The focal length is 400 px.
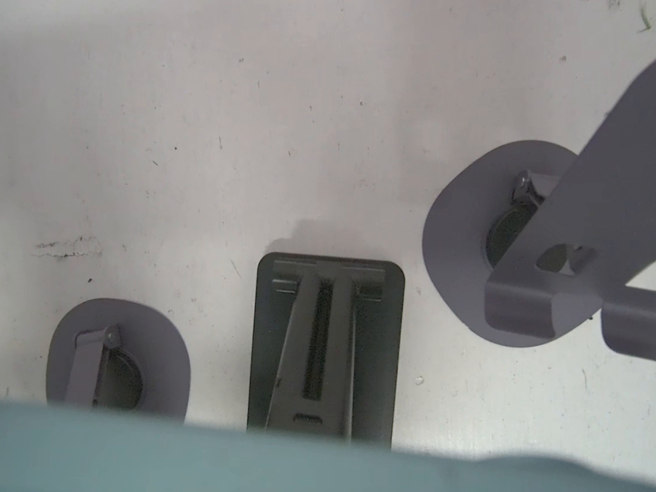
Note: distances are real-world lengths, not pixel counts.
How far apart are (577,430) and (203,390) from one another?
0.572 feet

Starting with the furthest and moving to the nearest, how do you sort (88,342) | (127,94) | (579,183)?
(127,94) > (88,342) > (579,183)

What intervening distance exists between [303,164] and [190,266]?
0.075m

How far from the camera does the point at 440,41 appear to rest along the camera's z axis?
0.200 metres

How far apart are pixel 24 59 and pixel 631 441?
1.141ft

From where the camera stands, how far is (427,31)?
0.657 ft

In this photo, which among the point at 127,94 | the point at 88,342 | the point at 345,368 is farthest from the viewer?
the point at 127,94

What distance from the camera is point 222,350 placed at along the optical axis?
19.5 cm

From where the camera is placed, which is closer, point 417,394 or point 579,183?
point 579,183

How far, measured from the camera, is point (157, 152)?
20.0 cm

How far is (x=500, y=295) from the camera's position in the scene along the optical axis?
0.139 metres

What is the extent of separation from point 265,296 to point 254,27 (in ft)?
0.414

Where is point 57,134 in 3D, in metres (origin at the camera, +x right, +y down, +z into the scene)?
(-0.146, -0.056, 0.202)

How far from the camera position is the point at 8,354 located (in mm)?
197

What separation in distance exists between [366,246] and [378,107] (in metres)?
0.062

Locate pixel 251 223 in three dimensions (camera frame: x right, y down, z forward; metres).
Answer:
(-0.038, -0.010, 0.197)

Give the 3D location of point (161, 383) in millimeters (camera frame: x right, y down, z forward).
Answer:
(-86, 68, 194)

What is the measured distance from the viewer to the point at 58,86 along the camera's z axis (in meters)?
0.203

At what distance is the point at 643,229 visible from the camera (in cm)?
11.4

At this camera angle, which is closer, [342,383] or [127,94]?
[342,383]

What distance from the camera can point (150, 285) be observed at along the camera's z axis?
197 mm

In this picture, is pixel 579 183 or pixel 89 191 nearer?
pixel 579 183

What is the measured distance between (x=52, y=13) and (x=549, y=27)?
0.247 meters
